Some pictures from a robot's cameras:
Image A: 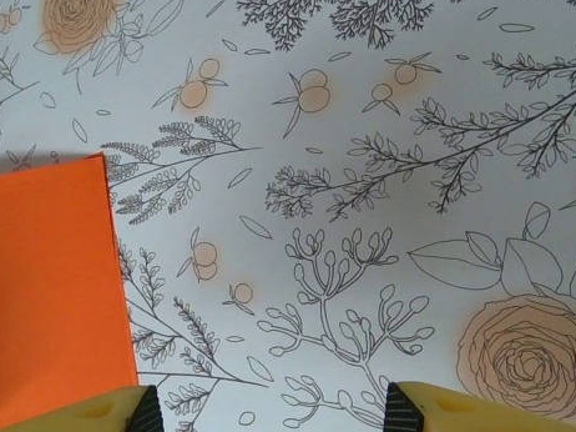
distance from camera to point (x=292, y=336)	6.3 inches
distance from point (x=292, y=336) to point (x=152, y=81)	4.4 inches
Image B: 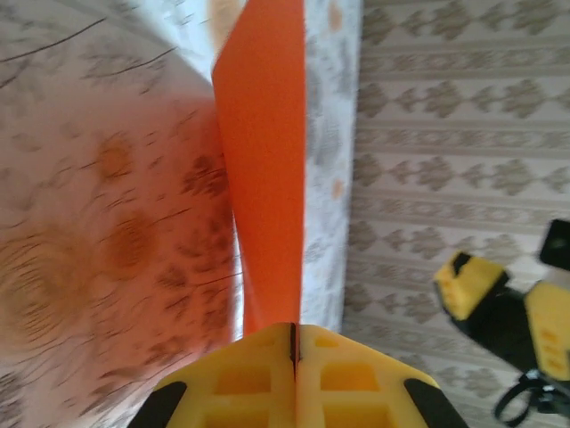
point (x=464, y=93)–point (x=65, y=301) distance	28.1 inches
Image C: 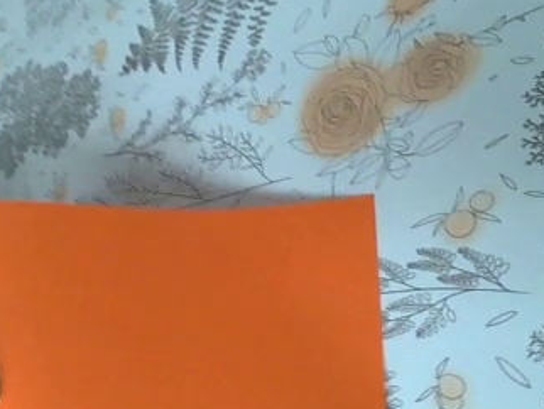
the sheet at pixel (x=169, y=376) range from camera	10.2 inches
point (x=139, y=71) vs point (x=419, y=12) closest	Point (x=419, y=12)
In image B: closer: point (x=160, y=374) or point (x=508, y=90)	Point (x=160, y=374)
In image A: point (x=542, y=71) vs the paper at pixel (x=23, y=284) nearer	Point (x=542, y=71)
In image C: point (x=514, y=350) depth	9.2 inches
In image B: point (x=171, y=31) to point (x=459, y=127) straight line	24.8 inches
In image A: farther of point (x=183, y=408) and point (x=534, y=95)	Point (x=183, y=408)
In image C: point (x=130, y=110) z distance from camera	15.3 inches
